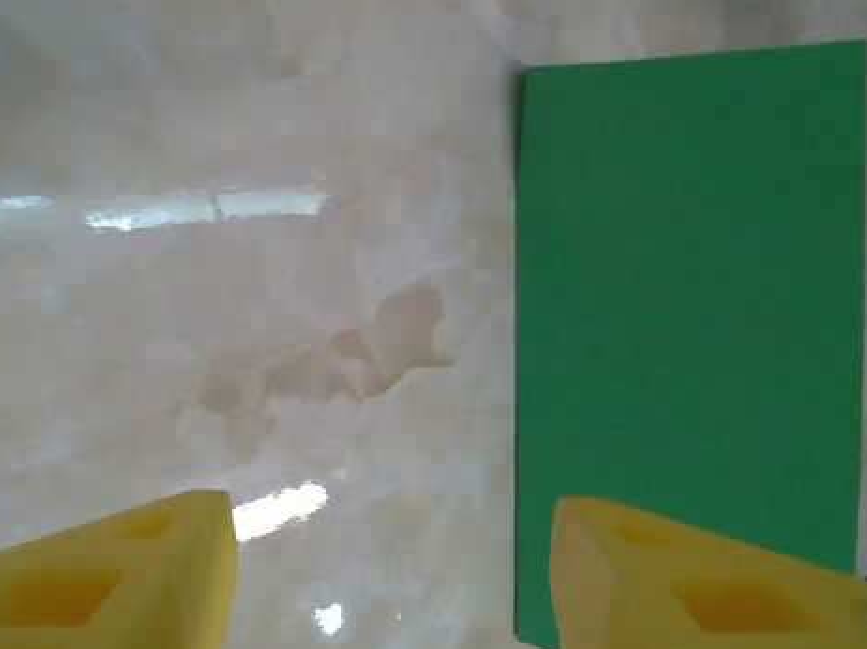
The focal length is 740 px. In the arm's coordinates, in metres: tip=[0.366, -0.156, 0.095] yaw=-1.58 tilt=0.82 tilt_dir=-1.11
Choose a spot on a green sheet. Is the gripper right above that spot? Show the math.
Green sheet: pixel (693, 187)
Going straight down, the gripper lands at: (123, 392)
Gap right in the picture ≈ 0.129 m
Gap up in the picture ≈ 0.043 m
Picture right, in the arm's axes = (cos(yaw), sin(yaw)) = (cos(-1.58), sin(-1.58)) = (-0.009, -1.000)
Picture up, in the arm's axes = (-sin(yaw), cos(yaw)) = (1.000, -0.009)
Move = gap right · picture right + gap up · picture up = 0.129 · (-0.009, -1.000) + 0.043 · (1.000, -0.009) = (0.042, -0.129) m
New position = tip + move = (0.366, -0.156) + (0.042, -0.129) = (0.408, -0.285) m
Length of the move = √(0.042² + (-0.129)²) = 0.136 m
Lined up (within 0.02 m)? 0.136 ≥ 0.02, so no
